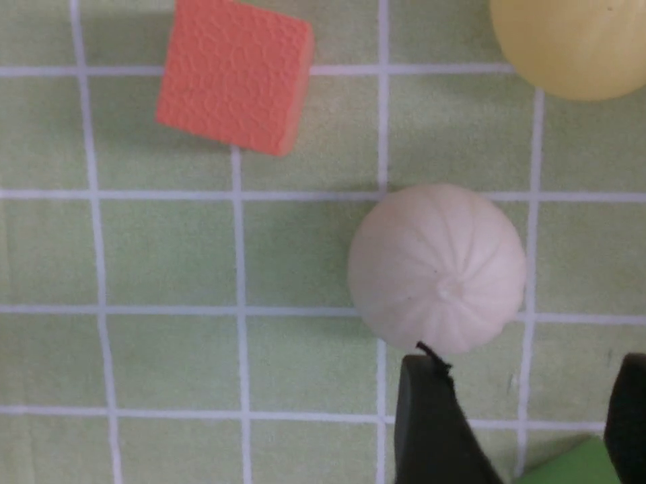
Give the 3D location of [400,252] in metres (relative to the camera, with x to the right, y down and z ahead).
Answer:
(0.021, 0.003, 0.167)

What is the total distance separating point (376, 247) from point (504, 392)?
0.252 feet

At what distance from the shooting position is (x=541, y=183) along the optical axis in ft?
0.643

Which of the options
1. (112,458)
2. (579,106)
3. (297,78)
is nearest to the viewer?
(297,78)

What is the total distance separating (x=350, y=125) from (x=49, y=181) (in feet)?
0.333

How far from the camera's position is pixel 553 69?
0.166 m

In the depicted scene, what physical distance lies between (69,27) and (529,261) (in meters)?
0.165

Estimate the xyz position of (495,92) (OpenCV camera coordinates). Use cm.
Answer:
(5.3, -4.6, 19.1)

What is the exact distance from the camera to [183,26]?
0.155m

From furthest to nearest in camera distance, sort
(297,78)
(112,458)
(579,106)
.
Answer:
(112,458), (579,106), (297,78)

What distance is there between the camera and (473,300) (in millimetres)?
167

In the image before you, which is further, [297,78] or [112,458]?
[112,458]

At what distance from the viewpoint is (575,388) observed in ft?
0.681

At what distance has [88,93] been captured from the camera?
19.4cm

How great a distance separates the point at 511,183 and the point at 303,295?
76mm

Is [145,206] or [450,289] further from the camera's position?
[145,206]

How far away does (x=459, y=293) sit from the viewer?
166 millimetres

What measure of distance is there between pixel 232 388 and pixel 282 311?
3.4 cm

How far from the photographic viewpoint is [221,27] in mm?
154

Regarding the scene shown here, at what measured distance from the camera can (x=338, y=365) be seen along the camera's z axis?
208mm

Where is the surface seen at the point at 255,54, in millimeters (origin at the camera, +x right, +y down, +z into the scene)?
(-17, -48, 156)

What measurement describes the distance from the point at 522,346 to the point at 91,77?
0.543ft

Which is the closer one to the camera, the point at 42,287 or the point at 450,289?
the point at 450,289
